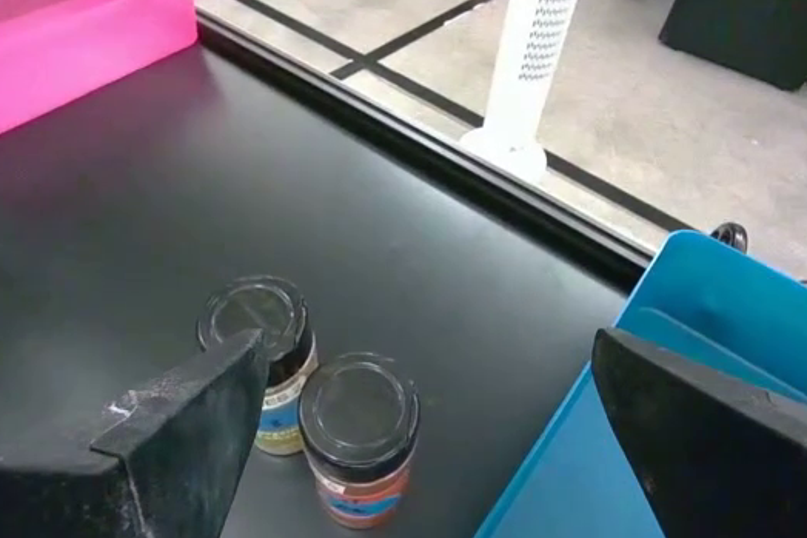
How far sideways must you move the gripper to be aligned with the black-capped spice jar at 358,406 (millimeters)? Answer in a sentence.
In the left-right direction, the black-capped spice jar at 358,406 is displaced from the claw by 24 mm left.

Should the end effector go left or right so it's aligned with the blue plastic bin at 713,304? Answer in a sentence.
Compared with the jaws, the blue plastic bin at 713,304 is off to the right.

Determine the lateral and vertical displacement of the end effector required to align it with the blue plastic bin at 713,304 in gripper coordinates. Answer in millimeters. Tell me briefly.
Move 185 mm right and 71 mm down.

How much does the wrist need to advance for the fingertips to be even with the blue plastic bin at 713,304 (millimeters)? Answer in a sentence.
The approach depth from the fingertips to the blue plastic bin at 713,304 is about 184 mm.

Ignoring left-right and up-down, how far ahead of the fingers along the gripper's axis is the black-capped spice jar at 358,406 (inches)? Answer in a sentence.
Only counting the approach direction, the black-capped spice jar at 358,406 is forward of the fingertip plane by 2.2 in.

